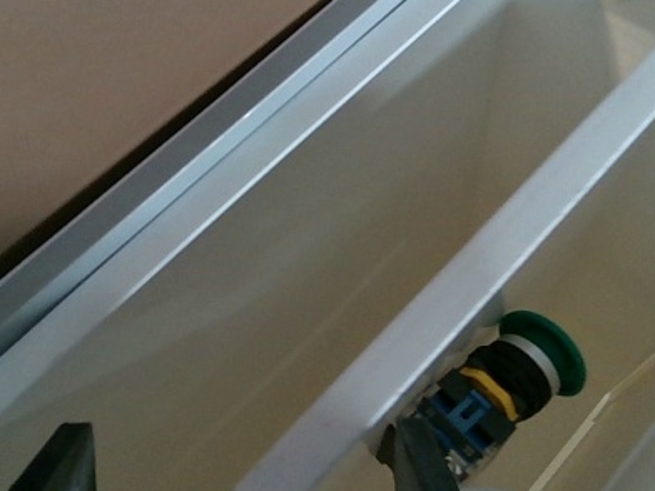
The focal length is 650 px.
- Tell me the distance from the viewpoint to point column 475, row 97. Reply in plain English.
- The camera depth at point column 475, row 97 is 24.9 cm.
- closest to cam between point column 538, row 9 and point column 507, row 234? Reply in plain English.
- Between point column 538, row 9 and point column 507, row 234, the one more in the foreground is point column 507, row 234.
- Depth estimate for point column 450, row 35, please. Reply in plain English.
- Along the camera's viewing axis, point column 450, row 35 is 20.2 cm out.
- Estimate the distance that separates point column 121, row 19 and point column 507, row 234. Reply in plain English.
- The distance of point column 121, row 19 from point column 507, row 234 is about 10.4 cm.
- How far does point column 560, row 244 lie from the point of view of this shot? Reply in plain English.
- The distance between the lens and point column 560, row 244 is 27.3 cm.
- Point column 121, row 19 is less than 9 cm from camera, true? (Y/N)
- N.
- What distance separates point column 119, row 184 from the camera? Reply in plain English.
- From the viewpoint of this photo, point column 119, row 184 is 16.3 cm away.
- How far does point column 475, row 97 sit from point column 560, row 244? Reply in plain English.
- Point column 560, row 244 and point column 475, row 97 are 7.3 cm apart.
